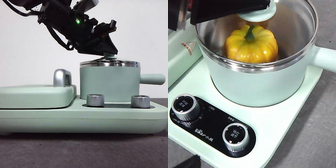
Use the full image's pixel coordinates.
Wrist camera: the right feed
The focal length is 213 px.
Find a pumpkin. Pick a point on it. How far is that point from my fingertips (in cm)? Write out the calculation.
Where the fingertips would meet: pixel (269, 161), depth ≈ 12.3 cm
Pumpkin: pixel (251, 43), depth ≈ 30.9 cm
Forward = object depth - fingertip depth = 30.9 - 12.3 = 18.6 cm
Right of the fingertips ≈ -2.5 cm
Down from the fingertips ≈ -12.6 cm
Distance = sqrt(forward^2 + right^2 + down^2) = sqrt(18.6^2 + (-2.5)^2 + (-12.6)^2) = 22.6 cm
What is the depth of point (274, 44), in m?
0.319
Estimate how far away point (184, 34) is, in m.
0.332
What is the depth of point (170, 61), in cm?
31.2
